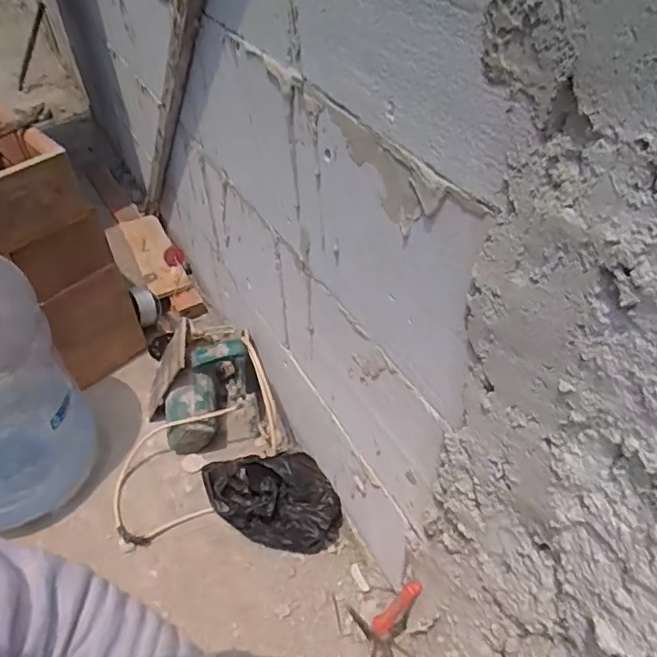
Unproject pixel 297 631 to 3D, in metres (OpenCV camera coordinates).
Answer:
(-0.040, 0.391, 0.757)

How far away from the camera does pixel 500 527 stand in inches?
17.31

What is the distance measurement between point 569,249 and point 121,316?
2.931ft

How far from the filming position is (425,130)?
0.351m

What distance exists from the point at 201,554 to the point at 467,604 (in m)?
0.426

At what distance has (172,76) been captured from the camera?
750 millimetres

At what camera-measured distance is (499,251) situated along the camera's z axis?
1.063ft

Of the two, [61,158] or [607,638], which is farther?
[61,158]

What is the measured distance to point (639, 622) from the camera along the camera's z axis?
341 millimetres

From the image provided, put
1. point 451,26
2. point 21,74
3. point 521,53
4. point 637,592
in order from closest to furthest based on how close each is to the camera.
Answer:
point 521,53
point 451,26
point 637,592
point 21,74

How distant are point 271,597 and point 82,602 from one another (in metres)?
0.570

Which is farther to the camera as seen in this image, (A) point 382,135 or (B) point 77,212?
(B) point 77,212

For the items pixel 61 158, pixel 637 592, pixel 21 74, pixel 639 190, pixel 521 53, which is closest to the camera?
pixel 639 190

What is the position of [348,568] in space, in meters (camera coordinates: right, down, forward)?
(0.027, 0.330, 0.806)

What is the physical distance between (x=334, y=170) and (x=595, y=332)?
0.267 meters

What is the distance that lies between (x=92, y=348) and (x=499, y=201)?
87.9cm

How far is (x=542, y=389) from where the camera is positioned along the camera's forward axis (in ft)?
1.100

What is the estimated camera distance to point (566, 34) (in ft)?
0.793

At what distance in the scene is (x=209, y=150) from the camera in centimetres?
79.3

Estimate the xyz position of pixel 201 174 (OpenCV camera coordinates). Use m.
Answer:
(-0.188, -0.229, 0.851)

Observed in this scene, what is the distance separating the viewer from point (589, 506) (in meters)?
0.344

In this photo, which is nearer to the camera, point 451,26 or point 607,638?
point 451,26

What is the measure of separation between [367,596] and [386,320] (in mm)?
466
